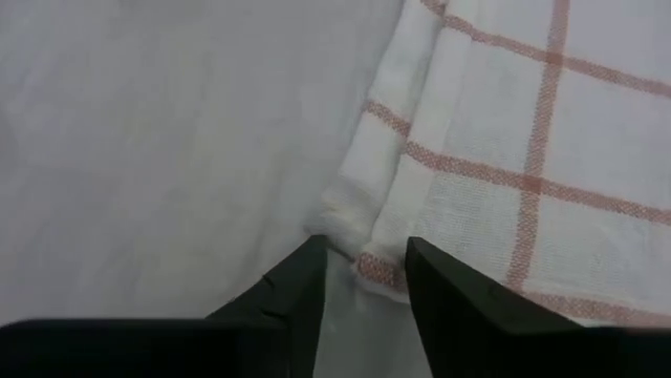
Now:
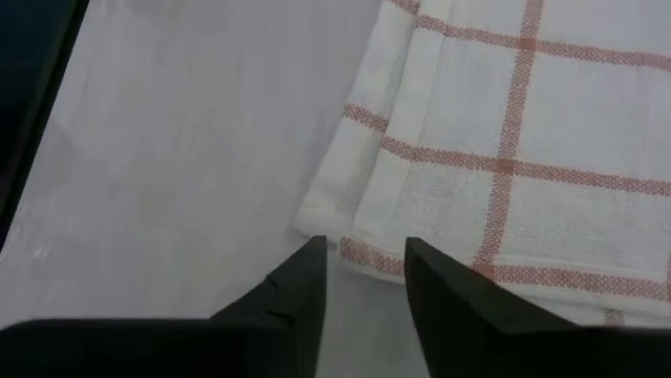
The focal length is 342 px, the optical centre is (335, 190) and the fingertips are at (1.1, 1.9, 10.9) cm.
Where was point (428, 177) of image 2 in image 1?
[452, 190]
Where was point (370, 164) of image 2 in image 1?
[391, 169]
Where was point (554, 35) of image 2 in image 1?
[579, 52]
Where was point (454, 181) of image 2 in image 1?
[480, 195]
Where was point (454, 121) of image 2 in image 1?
[480, 130]
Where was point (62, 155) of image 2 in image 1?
out of view
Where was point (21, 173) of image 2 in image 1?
out of view
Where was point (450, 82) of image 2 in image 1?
[476, 89]
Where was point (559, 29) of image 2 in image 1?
[584, 48]
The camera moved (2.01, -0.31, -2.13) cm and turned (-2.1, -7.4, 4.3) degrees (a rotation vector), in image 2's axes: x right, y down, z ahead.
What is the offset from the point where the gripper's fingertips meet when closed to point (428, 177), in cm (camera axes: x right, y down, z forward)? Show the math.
Match in image 1: (452, 190)
Lens distortion: small
Corrected for the turn = (452, 190) rotated by (2.1, 7.4, -4.3) degrees = (503, 166)
Disparity in x = 503 - 428 = 75 px
Pixels from centre = 503 - 335 = 168 px
Depth = (focal length × move right - pixels from centre × move ahead) / disparity = (342 × 2.01 - 168 × (-2.13)) / 75 = (687.42 - (-357.84)) / 75 = 1045.26 / 75 = 13.9 cm
Right of the camera = (x - centre x) × depth / focal length = (428 - 335) × 13.9 / 342 = 3.8 cm
Down from the camera = (y - centre y) × depth / focal length = (177 - 190) × 13.9 / 342 = -0.5 cm
Offset = (right, down, depth) - fingertips = (3.8, -0.5, 13.9) - (1.1, 1.9, 10.9) = (2.7, -2.4, 3.0) cm
Between the fingers? no
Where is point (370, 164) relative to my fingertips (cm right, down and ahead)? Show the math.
Match in image 1: (391, 169)
Lens distortion: small
Corrected for the turn = (391, 169) rotated by (2.1, 7.4, -4.3) degrees = (436, 150)
Disparity in x = 436 - 370 = 66 px
Pixels from centre = 436 - 335 = 101 px
Depth = (focal length × move right - pixels from centre × move ahead) / disparity = (342 × 2.01 - 101 × (-2.13)) / 66 = (687.42 - (-215.13)) / 66 = 902.55 / 66 = 13.7 cm
Right of the camera = (x - centre x) × depth / focal length = (370 - 335) × 13.7 / 342 = 1.4 cm
Down from the camera = (y - centre y) × depth / focal length = (164 - 190) × 13.7 / 342 = -1.0 cm
Offset = (right, down, depth) - fingertips = (1.4, -1.0, 13.7) - (1.1, 1.9, 10.9) = (0.3, -2.9, 2.8) cm
Between the fingers? no
